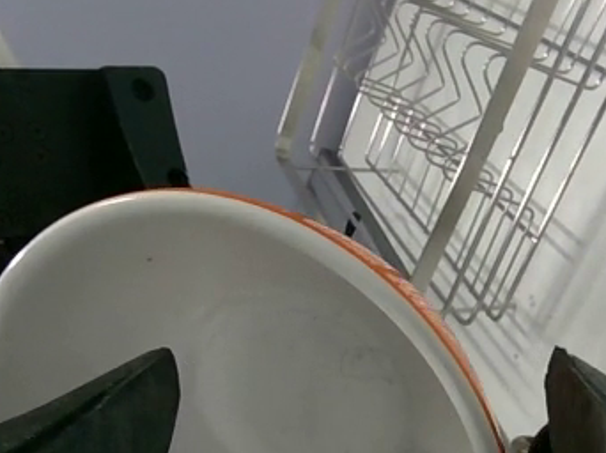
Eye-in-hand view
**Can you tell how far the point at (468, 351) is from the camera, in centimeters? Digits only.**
51.8

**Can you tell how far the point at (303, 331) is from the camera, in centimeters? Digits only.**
15.4

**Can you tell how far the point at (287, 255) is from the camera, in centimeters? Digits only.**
12.8

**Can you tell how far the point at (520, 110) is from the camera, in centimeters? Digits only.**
50.8

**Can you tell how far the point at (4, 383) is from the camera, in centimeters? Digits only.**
15.3

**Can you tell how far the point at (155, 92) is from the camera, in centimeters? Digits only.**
23.6

